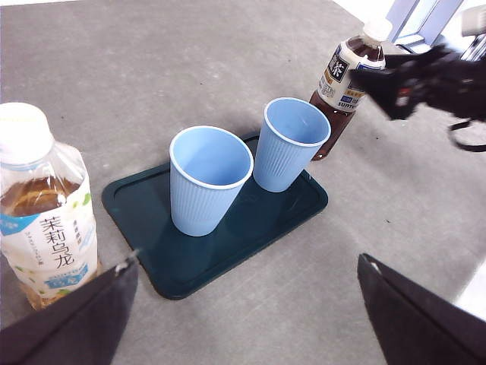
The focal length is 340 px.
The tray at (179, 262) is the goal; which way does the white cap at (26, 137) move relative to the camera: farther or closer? Farther.
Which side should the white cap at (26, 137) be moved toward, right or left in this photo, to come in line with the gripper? Right.
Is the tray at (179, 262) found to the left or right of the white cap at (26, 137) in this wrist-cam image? Right.
